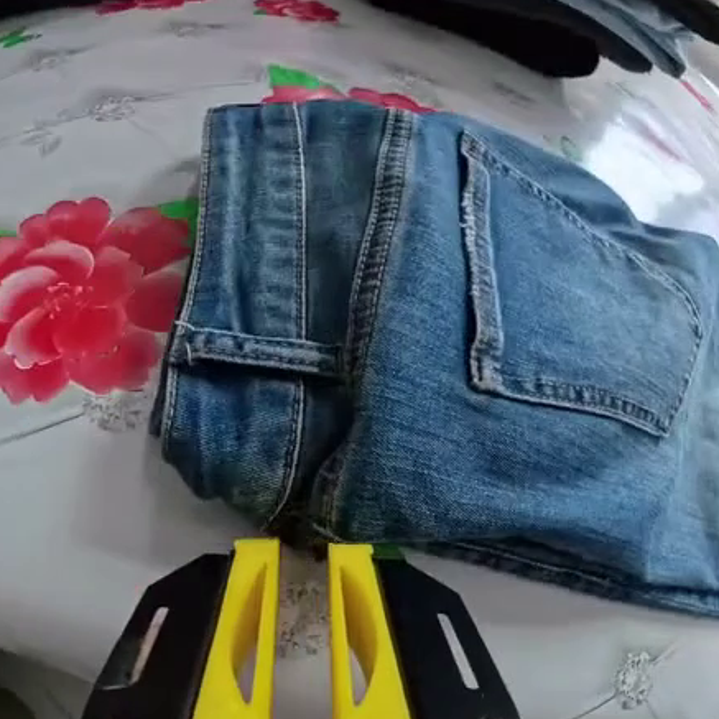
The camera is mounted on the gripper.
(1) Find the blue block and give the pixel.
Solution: I can't see the blue block here.
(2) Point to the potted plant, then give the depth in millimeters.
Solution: I can't tell, because I don't see any potted plant.
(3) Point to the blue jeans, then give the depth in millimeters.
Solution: x=535, y=366, 187 mm
